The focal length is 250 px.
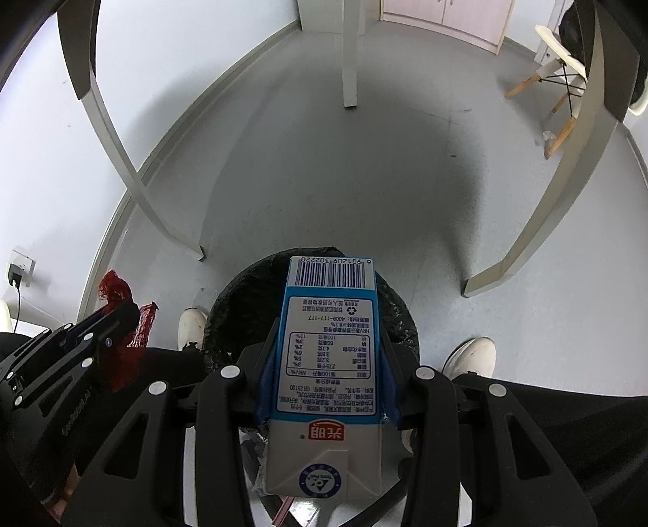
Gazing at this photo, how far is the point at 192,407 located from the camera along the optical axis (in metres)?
0.062

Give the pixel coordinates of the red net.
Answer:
(117, 289)

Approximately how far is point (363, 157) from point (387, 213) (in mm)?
187

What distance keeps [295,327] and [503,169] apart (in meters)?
0.831

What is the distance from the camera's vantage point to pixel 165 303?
0.570m

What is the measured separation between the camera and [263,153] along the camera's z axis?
0.681 metres

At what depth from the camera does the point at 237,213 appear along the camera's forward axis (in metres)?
0.626

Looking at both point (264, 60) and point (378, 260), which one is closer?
point (378, 260)

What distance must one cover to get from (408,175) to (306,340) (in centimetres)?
63.0

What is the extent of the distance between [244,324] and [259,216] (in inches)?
13.61

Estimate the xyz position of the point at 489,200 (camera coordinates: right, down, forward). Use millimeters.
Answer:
(451, -180, 584)

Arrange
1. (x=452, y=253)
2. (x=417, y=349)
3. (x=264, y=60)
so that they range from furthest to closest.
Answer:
(x=264, y=60) → (x=452, y=253) → (x=417, y=349)

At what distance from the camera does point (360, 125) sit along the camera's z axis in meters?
0.686

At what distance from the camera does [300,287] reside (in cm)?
10.7

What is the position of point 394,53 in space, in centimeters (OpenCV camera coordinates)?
(30.4, -99.2, 83.6)

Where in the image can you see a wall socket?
(25, 263)

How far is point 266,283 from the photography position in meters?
0.331

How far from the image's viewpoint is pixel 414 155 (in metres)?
0.639
